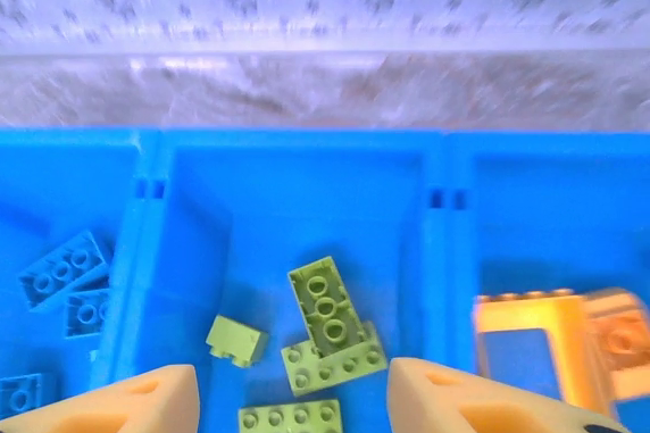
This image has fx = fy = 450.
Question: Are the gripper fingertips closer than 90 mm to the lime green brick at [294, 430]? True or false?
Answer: False

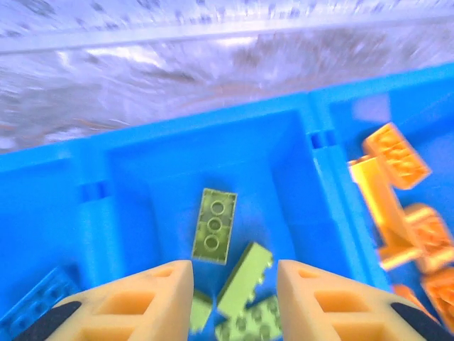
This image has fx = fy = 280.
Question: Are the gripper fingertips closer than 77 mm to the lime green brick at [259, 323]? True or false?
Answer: False

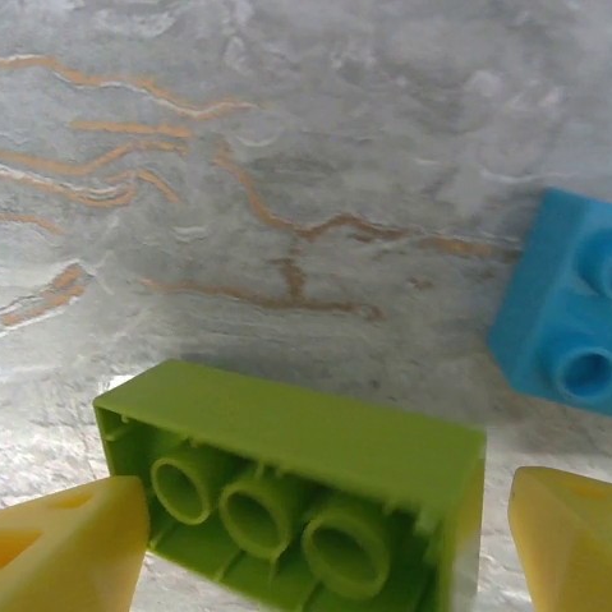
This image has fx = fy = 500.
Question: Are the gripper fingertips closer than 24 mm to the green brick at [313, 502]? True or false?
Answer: True

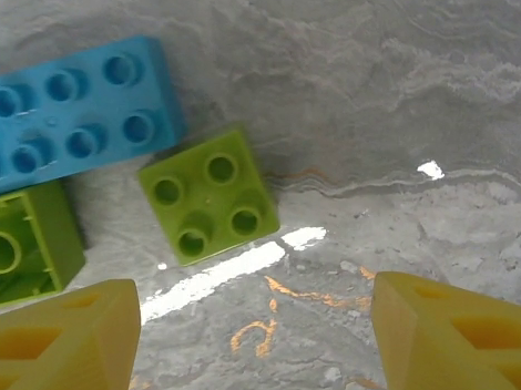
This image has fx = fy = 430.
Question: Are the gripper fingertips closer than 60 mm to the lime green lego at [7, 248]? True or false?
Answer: False

